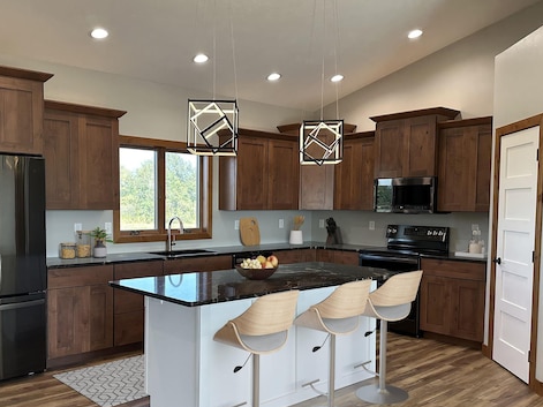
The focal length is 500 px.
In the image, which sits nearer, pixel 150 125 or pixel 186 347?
pixel 186 347

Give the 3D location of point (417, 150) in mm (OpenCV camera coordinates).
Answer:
(1666, -599, 5965)

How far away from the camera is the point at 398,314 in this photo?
386 cm

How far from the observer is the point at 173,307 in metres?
3.24

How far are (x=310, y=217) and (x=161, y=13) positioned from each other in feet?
13.2

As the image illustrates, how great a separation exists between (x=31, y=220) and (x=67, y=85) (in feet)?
5.31

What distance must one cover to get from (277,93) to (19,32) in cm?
334

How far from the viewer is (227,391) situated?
3.24m

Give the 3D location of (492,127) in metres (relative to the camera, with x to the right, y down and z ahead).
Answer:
(2.21, -0.75, 5.29)

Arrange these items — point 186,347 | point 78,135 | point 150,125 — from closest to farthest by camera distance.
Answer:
point 186,347
point 78,135
point 150,125

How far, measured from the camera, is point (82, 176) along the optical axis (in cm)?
479

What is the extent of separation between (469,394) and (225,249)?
10.2 ft

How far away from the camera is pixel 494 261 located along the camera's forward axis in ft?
16.4

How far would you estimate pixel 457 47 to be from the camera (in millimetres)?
6174

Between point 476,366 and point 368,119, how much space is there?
137 inches

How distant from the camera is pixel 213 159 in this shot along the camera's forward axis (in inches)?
252

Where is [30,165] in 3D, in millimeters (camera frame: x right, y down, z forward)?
(-1978, -314, 4027)

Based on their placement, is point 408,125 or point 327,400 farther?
point 408,125

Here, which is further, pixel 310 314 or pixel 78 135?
pixel 78 135

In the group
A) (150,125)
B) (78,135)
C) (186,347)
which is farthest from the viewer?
(150,125)

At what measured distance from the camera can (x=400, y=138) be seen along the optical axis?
20.1 ft

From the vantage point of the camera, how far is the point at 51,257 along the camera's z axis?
478 cm

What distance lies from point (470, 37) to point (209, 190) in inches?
138
